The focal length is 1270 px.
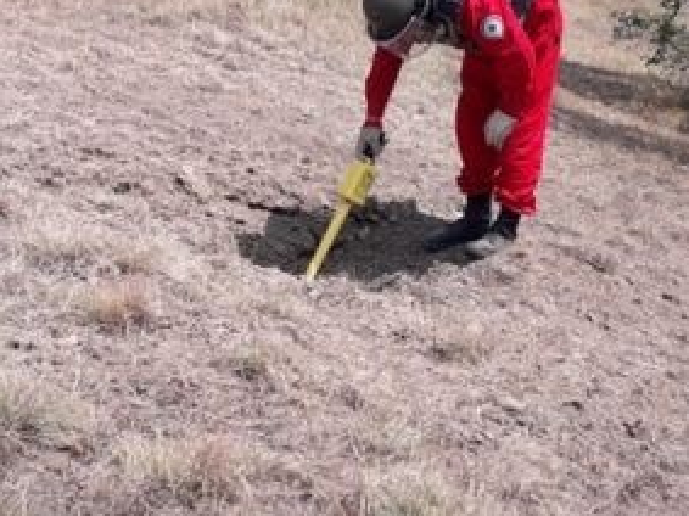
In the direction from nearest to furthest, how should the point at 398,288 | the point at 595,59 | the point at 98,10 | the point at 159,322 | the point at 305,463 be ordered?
the point at 305,463
the point at 159,322
the point at 398,288
the point at 98,10
the point at 595,59

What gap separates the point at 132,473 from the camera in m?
3.30

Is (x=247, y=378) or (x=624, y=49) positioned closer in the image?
(x=247, y=378)

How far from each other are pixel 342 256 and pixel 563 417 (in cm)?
148

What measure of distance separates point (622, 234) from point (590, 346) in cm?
184

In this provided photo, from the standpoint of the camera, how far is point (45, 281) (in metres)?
4.27

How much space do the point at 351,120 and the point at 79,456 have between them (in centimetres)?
398

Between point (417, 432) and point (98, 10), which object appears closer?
point (417, 432)

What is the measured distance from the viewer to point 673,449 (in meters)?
4.16

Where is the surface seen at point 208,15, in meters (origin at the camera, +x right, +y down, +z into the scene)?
(-0.92, -1.64, 8.53)

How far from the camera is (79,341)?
3.96 m

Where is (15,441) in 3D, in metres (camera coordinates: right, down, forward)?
(-0.86, 0.48, 3.36)

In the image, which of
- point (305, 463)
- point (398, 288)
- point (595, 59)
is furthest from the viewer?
point (595, 59)

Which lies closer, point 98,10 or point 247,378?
point 247,378

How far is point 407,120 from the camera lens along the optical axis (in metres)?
7.69

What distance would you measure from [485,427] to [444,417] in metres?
0.14

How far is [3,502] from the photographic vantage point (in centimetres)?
309

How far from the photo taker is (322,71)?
8.01 m

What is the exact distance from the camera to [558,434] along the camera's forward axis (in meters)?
4.04

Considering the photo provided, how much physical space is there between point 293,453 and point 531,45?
8.00 ft

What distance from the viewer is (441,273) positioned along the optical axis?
5204mm

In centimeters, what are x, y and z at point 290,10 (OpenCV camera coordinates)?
(-39, -180, 918)

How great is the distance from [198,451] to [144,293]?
0.97 meters
